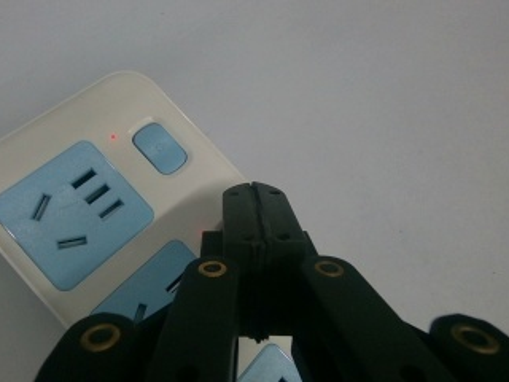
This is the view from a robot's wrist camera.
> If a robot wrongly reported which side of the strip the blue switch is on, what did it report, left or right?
left
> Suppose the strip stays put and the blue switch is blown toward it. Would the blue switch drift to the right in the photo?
no
